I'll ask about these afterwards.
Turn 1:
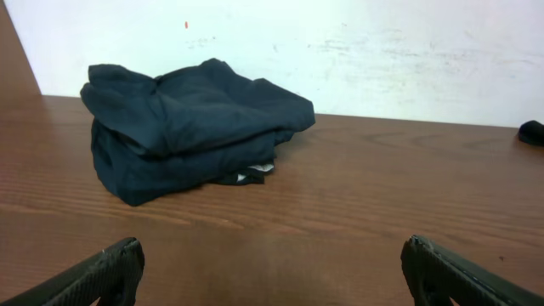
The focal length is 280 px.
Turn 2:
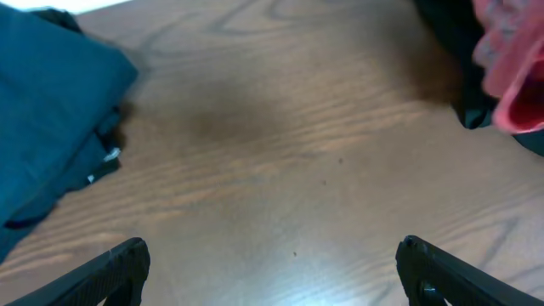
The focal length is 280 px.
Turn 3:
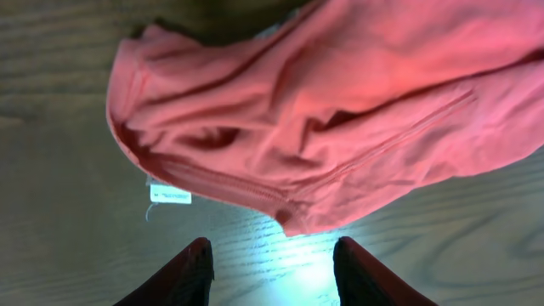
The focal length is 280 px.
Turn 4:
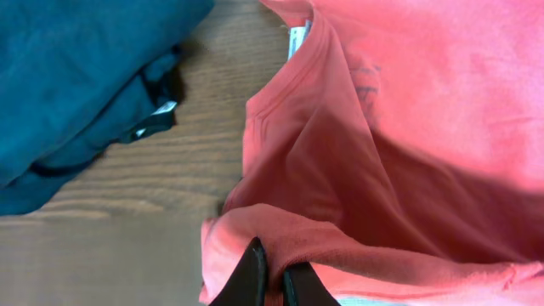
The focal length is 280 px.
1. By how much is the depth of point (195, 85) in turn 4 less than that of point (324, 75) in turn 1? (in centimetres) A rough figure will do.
29 cm.
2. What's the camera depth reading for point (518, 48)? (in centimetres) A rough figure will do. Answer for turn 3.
~19 cm.
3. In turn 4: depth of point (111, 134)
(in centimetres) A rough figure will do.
~24 cm.
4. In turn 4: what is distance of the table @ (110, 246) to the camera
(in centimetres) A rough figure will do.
~27 cm.
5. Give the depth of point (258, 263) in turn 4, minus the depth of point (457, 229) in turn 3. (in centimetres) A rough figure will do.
-18 cm.
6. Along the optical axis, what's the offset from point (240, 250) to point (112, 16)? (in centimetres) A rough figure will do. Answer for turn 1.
~24 cm.
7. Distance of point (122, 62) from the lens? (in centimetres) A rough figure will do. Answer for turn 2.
~31 cm.
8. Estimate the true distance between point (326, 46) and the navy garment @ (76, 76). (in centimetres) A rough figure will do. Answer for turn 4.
~20 cm.
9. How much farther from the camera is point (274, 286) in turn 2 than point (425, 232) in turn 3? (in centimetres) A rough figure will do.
8 cm.
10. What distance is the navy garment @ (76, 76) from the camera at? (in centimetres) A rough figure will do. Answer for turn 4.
~19 cm.
